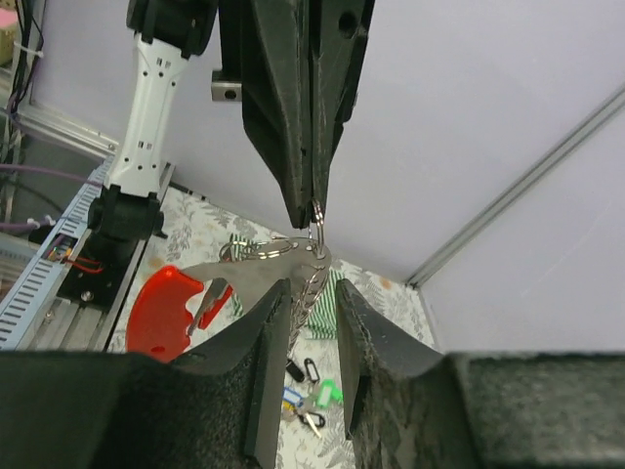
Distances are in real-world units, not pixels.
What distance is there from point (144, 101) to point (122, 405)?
0.516m

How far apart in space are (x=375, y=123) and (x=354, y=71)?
64.0 cm

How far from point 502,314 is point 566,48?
21.74 inches

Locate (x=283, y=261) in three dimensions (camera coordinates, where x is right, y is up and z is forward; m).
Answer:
(-0.014, -0.010, 0.163)

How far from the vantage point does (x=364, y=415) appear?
0.062m

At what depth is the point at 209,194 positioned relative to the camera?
89.2 centimetres

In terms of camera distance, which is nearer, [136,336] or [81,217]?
[136,336]

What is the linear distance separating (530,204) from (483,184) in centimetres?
11.5

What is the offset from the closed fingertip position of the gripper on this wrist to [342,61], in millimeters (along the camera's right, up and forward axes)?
(11, 91, 5)

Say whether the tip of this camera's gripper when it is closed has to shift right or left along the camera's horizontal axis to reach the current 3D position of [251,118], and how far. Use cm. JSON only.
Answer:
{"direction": "left", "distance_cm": 3.2}

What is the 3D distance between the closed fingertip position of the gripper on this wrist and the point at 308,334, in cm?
59.2

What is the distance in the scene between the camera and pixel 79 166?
71.7cm

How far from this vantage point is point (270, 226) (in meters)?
0.957

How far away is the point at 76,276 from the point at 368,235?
2.213 ft

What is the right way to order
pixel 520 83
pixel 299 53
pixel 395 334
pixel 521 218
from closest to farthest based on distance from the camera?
pixel 395 334, pixel 299 53, pixel 520 83, pixel 521 218

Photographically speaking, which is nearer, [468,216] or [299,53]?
[299,53]

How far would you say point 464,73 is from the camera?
2.451ft

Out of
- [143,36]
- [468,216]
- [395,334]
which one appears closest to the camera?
[395,334]

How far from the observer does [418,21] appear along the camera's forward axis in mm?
681

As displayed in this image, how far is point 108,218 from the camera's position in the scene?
49.4 centimetres

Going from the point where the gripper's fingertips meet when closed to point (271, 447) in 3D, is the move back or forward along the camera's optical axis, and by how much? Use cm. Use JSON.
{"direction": "back", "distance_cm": 6.4}

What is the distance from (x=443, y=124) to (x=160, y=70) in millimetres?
583

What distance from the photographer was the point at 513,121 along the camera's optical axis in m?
0.820

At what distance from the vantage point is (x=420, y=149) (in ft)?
2.793

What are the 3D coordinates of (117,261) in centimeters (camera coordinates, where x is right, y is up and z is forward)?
(-30.0, -3.4, 57.5)

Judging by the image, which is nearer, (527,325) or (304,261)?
(304,261)

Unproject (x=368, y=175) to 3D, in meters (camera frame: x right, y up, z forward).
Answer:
(0.122, 0.147, 0.888)
